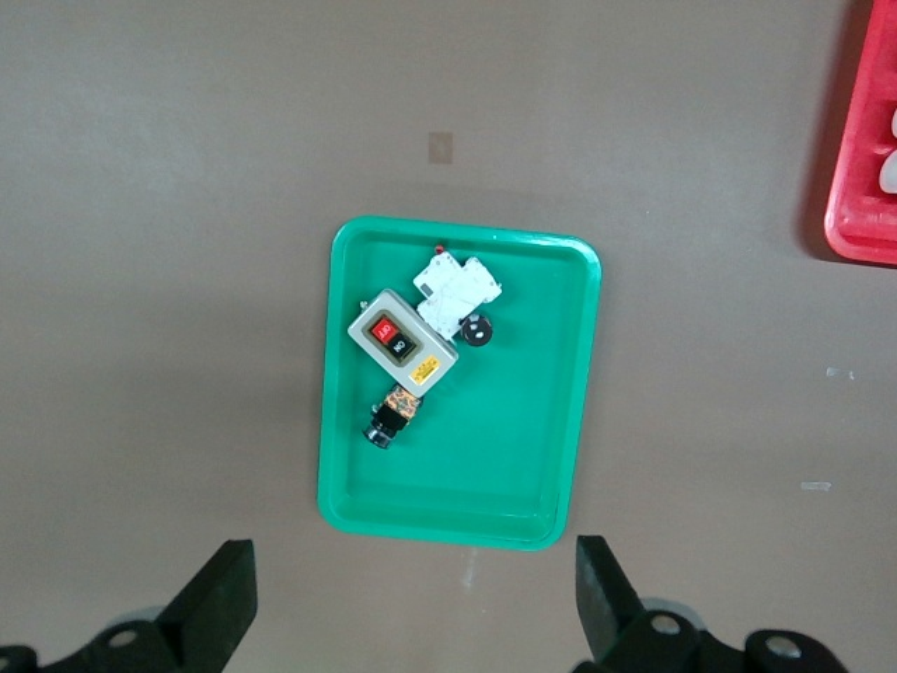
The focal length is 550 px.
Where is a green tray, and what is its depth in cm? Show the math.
Position in the image: (339, 477)
Opposite edges: (438, 542), (470, 225)
Size in pixels = sqrt((470 - 438)^2 + (542 - 225)^2) = 319 px
Real size ≈ 33.4 cm
Depth = focal length * real size / size in pixels = 550 * 33.4 / 319 = 57.6 cm
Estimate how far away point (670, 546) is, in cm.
60.5
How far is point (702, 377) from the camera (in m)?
0.570
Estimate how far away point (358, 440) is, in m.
0.587
